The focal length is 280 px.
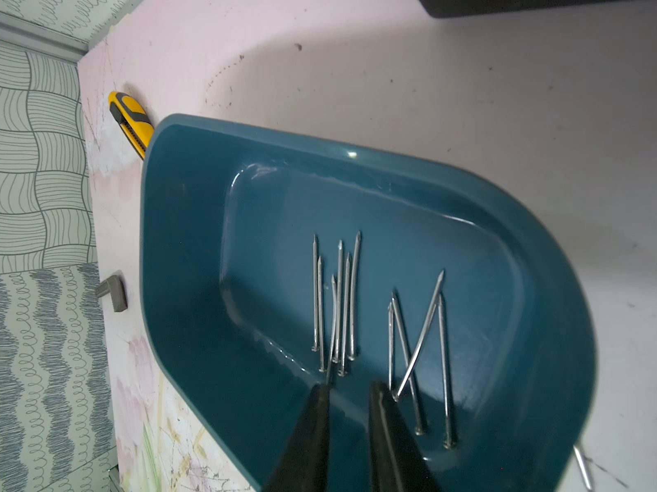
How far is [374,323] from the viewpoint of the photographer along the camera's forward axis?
16.6 centimetres

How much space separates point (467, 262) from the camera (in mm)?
130

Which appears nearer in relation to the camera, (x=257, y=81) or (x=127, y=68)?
(x=257, y=81)

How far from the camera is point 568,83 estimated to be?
10.2 centimetres

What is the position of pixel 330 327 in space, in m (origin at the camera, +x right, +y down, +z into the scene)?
(0.002, 0.051, 0.187)

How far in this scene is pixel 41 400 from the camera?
1.637 feet

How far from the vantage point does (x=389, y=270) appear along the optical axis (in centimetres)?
15.6

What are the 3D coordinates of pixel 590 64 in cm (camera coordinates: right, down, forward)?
(10.1, -6.5, 9.8)

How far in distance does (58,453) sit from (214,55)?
26.87 inches

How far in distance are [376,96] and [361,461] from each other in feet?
0.63

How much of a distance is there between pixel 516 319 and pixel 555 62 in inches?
3.95

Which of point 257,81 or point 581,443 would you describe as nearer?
point 581,443

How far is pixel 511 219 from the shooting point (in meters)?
0.07

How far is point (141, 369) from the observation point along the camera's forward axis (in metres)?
0.42

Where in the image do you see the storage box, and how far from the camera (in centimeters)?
[186,255], 22.7 centimeters

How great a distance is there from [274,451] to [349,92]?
7.82 inches

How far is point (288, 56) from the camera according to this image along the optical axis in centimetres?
19.0

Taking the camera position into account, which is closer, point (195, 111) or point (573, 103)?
point (573, 103)
